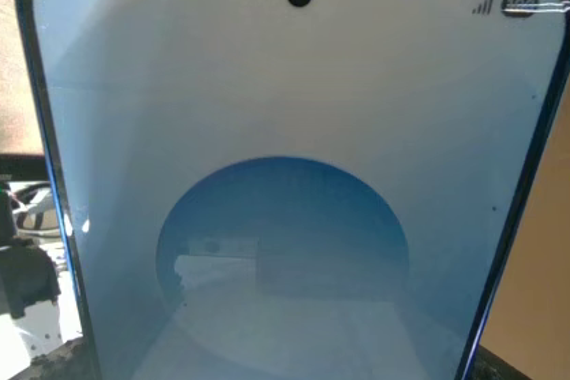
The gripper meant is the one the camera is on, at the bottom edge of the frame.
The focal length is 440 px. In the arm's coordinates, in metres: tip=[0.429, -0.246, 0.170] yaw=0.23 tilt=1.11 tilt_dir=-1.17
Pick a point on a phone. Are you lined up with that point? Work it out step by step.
Phone: pixel (295, 111)
Where the gripper would land if it went straight down: (281, 365)
Offset right in the picture ≈ 0.017 m
Offset up in the picture ≈ 0.031 m
Picture right, in the arm's axes = (cos(yaw), sin(yaw)) = (cos(0.23), sin(0.23)) = (0.974, 0.228)
Picture up, in the arm's axes = (-sin(yaw), cos(yaw)) = (-0.228, 0.974)
Move = offset right × picture right + offset up × picture up = 0.017 × (0.974, 0.228) + 0.031 × (-0.228, 0.974) = (0.009, 0.034) m
Goal = tip + move = (0.429, -0.246) + (0.009, 0.034) = (0.438, -0.212) m
Length of the move = √(0.009² + 0.034²) = 0.035 m
Lined up (within 0.02 m)? 0.035 ≥ 0.02, so no
